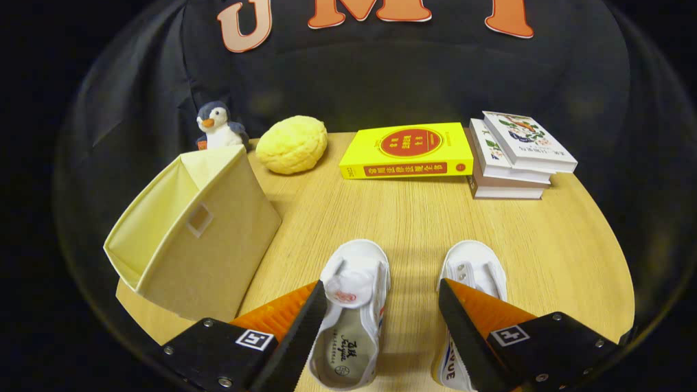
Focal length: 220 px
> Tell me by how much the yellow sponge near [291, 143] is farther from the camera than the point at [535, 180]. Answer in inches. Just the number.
5
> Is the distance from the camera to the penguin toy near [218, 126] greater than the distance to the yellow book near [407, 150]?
yep
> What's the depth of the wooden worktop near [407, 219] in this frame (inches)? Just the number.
14
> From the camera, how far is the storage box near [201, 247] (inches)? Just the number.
8
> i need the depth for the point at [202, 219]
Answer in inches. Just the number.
8
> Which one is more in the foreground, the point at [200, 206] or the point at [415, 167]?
point at [200, 206]
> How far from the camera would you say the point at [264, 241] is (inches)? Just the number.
13
